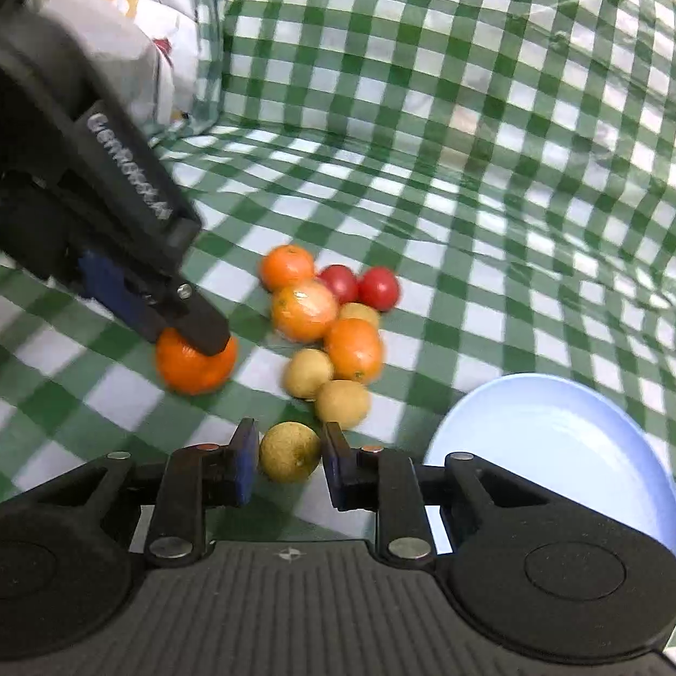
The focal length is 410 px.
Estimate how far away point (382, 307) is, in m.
0.281
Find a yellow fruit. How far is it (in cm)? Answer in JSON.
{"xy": [310, 369], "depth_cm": 21.5}
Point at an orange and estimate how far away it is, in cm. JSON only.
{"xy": [353, 345], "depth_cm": 22.3}
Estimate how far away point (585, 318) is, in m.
0.307
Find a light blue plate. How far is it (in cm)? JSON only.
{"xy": [551, 430], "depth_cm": 21.4}
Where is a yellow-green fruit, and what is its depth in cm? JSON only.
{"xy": [289, 452], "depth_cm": 12.8}
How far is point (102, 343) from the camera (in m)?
0.227
